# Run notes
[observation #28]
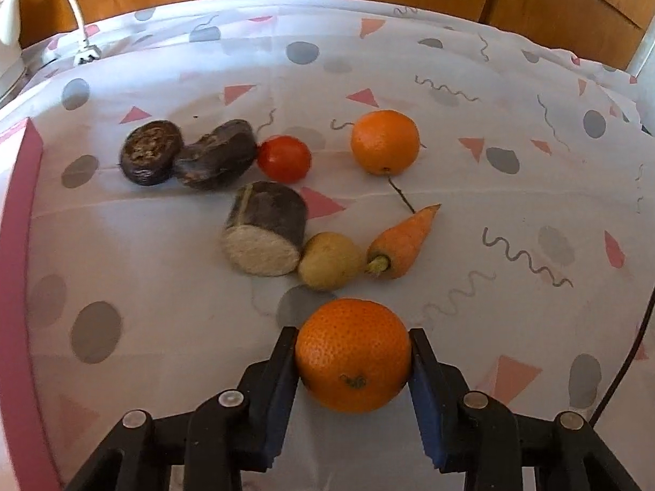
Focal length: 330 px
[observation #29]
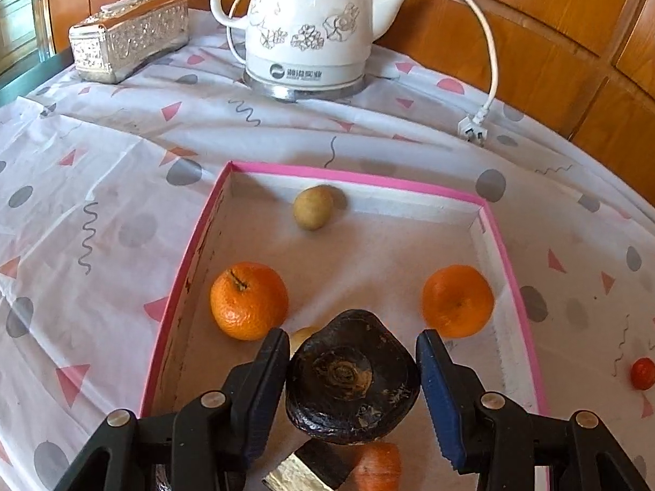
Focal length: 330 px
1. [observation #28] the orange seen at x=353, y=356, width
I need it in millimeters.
~37 mm
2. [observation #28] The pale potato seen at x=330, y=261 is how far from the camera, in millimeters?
~138 mm
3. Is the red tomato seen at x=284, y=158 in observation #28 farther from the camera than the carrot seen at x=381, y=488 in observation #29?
yes
